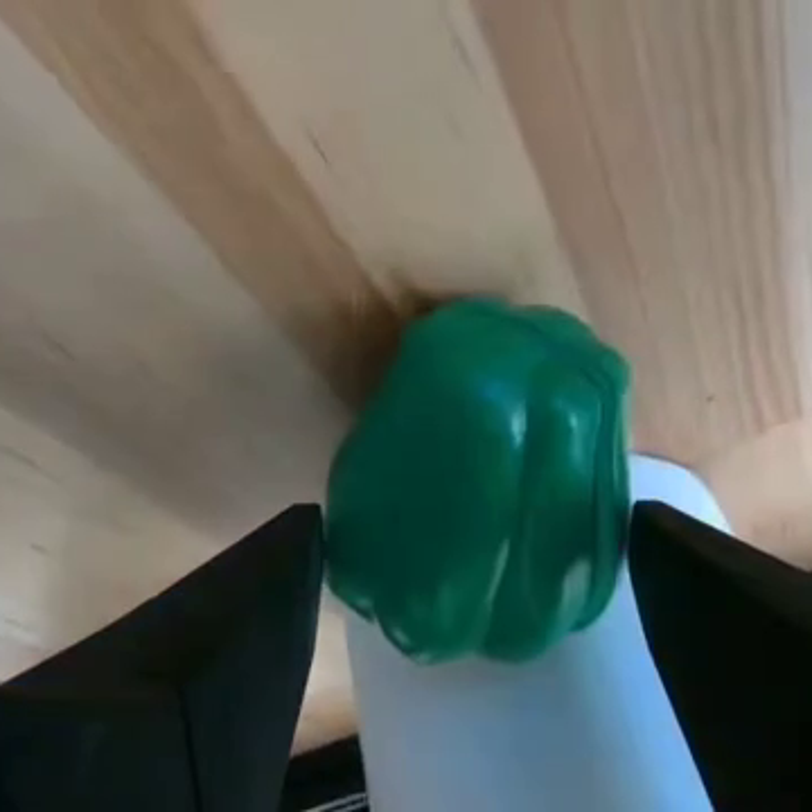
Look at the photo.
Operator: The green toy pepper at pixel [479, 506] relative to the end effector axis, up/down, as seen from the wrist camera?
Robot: 0.009 m up
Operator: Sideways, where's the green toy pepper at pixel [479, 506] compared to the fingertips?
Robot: 0.002 m left
